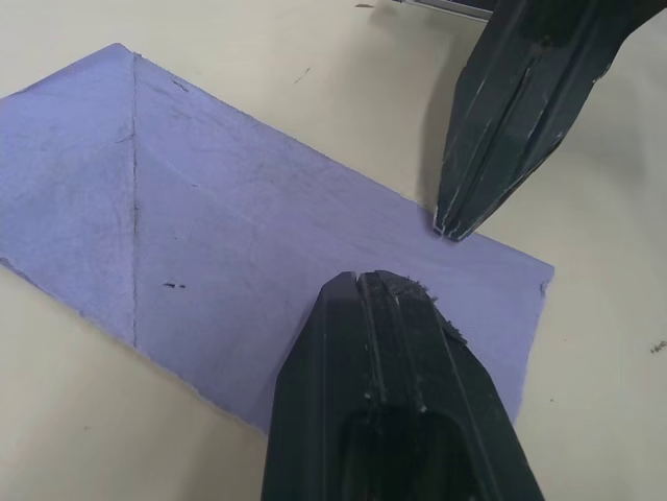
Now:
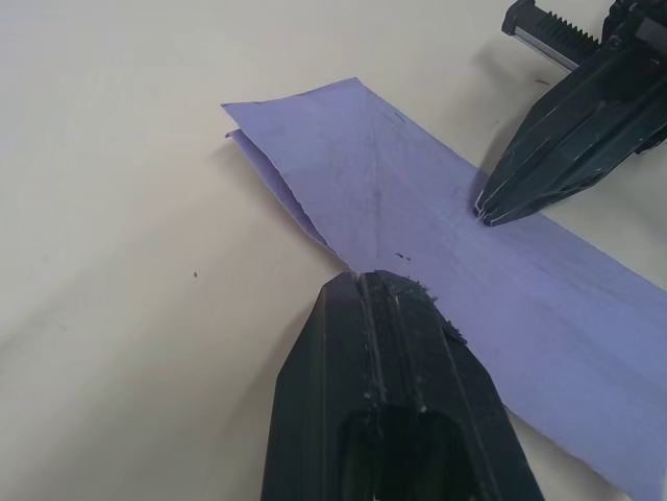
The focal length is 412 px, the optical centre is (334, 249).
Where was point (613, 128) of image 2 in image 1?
moved
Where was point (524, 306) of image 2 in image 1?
hidden
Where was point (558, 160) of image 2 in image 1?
moved
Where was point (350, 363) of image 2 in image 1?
on the gripper
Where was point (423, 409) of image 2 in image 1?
on the gripper
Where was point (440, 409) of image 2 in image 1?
on the gripper
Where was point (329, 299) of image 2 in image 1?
on the gripper
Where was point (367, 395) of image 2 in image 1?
on the gripper
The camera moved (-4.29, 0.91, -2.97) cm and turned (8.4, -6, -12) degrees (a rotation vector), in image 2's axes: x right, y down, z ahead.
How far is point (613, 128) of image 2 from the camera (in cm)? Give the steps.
Match in image 1: it moved, so can't triangulate
Depth ≈ 12.2 cm
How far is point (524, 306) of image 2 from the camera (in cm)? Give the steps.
Match in image 1: hidden, so can't triangulate
Depth ≈ 11.3 cm
